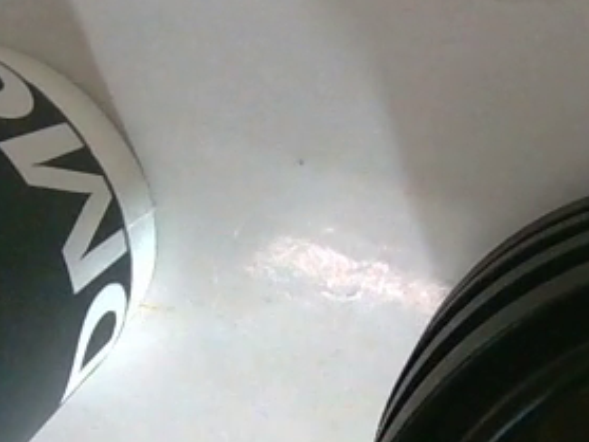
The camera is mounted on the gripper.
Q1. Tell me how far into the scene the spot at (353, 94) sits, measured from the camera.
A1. 13.6 centimeters.

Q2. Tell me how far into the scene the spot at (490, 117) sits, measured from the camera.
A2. 12.9 centimeters.

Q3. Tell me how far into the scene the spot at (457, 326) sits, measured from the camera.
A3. 8.8 centimeters.

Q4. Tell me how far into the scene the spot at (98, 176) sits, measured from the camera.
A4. 14.1 centimeters.

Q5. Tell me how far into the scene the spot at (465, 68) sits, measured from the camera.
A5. 12.8 centimeters.

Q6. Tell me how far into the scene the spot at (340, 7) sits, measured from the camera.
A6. 13.3 centimeters.

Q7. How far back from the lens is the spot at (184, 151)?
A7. 15.1 centimeters.

